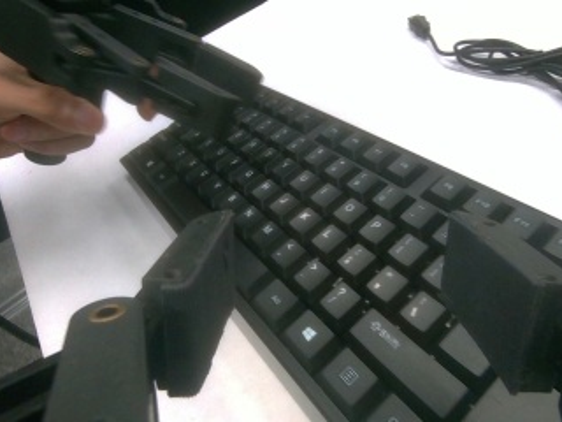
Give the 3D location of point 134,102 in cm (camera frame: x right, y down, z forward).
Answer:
(-6.9, -5.1, 18.6)

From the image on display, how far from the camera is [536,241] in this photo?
15.1 cm

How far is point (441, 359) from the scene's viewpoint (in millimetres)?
138

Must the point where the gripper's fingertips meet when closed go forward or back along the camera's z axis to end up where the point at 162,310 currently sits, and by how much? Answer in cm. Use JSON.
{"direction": "back", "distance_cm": 4.3}

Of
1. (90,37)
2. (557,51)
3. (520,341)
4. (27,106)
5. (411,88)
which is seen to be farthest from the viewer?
(411,88)

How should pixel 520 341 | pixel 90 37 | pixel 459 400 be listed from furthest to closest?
pixel 90 37, pixel 459 400, pixel 520 341

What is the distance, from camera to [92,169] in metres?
0.341

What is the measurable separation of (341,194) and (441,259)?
0.211 feet

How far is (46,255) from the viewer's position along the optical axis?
277 mm

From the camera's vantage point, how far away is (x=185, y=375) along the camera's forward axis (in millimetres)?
72

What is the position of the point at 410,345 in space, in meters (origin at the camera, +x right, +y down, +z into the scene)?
(0.049, 0.051, 0.142)

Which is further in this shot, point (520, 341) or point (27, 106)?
point (27, 106)

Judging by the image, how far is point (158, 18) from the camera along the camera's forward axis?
9.04 inches

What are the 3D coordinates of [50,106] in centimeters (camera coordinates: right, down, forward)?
(-12.5, -5.7, 21.4)

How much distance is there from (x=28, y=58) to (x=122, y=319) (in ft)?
0.535

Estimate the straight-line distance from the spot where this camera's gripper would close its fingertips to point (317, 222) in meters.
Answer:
0.084

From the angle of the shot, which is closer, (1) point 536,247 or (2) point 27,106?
(1) point 536,247

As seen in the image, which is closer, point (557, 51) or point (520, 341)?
point (520, 341)

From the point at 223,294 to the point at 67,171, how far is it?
12.58 inches

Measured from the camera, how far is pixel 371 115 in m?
0.282

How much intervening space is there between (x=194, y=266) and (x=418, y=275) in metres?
0.115

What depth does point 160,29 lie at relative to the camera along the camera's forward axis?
21.9cm

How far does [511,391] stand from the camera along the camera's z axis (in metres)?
0.071

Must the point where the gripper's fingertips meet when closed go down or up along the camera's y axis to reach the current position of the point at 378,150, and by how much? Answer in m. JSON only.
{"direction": "up", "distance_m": 0.042}

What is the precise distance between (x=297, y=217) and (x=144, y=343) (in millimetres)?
147

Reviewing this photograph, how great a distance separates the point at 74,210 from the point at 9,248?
4.355 feet

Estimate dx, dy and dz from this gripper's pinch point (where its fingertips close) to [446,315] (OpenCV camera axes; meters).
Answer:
(0.049, 0.034, 0.033)
